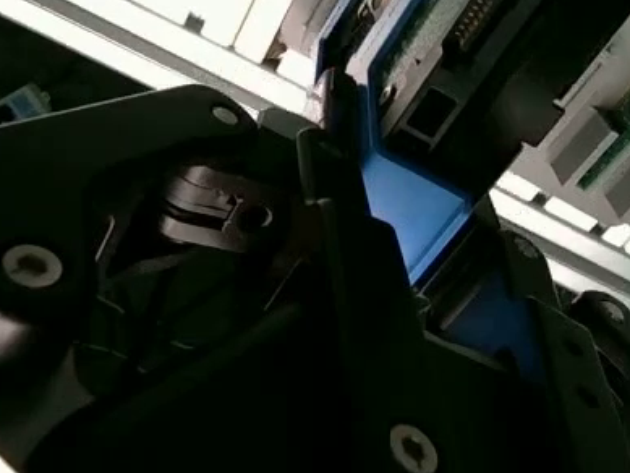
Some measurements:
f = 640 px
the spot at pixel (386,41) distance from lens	15.5 cm
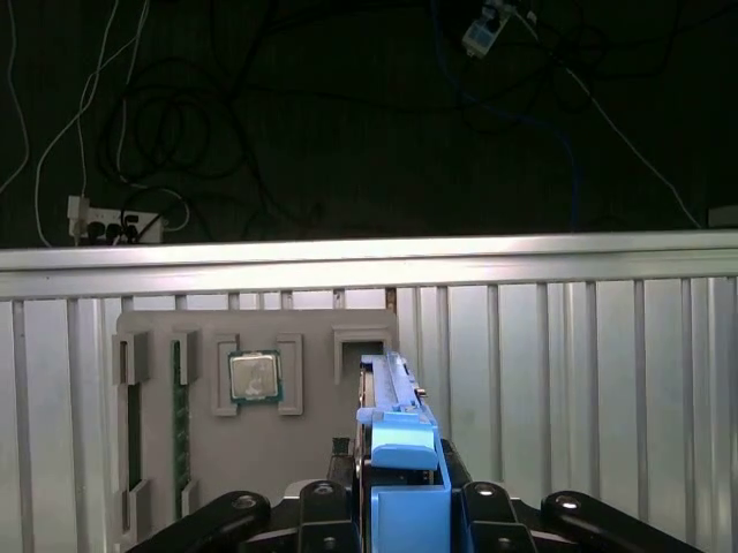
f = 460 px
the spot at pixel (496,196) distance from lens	121.6 cm
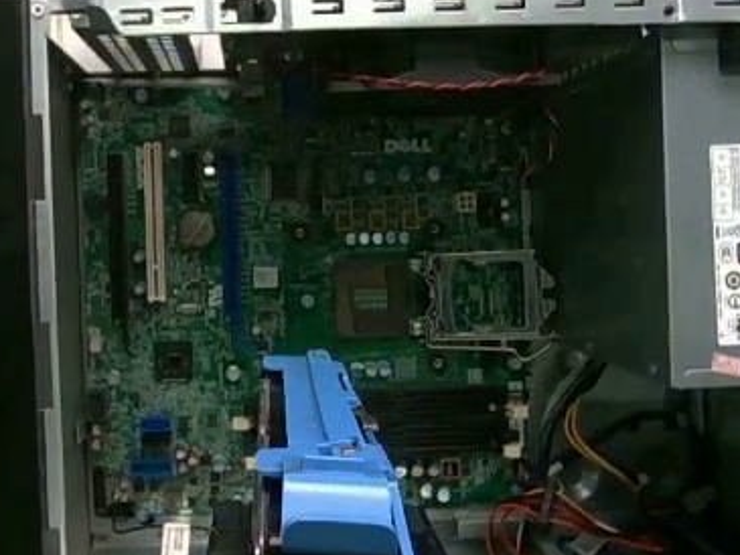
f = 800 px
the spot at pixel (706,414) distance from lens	49.0 cm
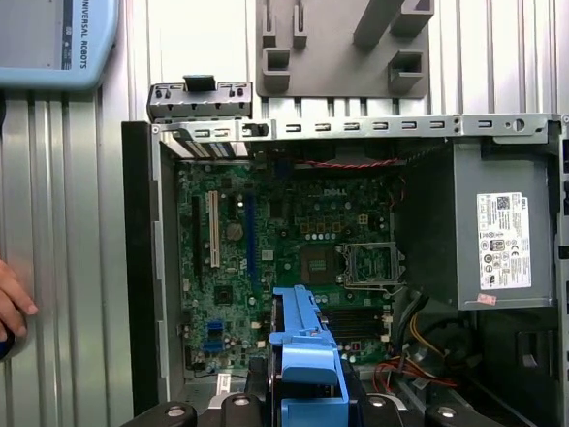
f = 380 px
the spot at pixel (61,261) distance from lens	45.1 cm
